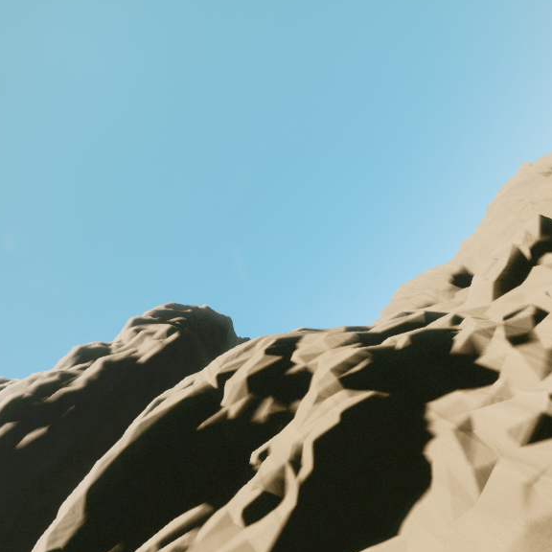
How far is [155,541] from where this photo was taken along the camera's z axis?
8.72 metres

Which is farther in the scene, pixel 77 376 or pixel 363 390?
pixel 77 376

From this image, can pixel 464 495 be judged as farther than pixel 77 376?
No

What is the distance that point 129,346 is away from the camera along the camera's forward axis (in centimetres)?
3455

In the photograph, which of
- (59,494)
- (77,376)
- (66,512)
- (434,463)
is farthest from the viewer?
(77,376)

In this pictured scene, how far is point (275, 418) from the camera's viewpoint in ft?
38.6

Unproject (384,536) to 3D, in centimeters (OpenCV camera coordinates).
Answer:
(267, 645, 757)

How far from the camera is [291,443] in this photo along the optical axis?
9.49 m

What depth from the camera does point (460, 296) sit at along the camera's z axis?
77.2 ft

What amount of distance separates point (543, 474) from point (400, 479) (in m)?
3.27

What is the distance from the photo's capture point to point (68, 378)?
2970 centimetres

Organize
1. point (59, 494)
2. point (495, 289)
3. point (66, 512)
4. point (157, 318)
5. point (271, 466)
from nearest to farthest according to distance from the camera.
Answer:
point (271, 466) → point (66, 512) → point (495, 289) → point (59, 494) → point (157, 318)

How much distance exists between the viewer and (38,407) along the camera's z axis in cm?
2589

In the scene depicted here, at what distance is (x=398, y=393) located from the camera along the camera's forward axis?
10.2 meters

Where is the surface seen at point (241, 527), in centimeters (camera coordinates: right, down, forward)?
(-99, 720, 860)

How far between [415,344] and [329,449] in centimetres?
496

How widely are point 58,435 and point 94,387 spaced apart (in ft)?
15.6

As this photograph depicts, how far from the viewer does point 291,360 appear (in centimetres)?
1353

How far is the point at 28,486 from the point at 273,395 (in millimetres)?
22857

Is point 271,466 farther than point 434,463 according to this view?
Yes

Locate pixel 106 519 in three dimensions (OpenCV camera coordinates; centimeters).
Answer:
(-578, 834, 1013)

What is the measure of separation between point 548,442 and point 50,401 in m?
33.3

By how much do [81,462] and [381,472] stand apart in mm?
24756
